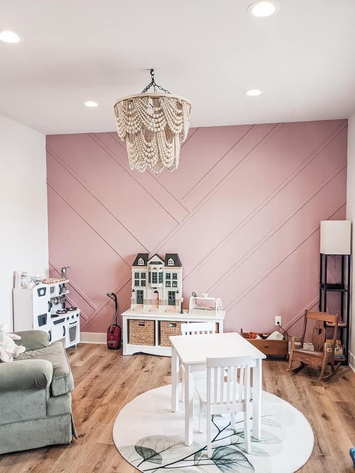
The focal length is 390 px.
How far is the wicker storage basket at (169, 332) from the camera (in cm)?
464.8
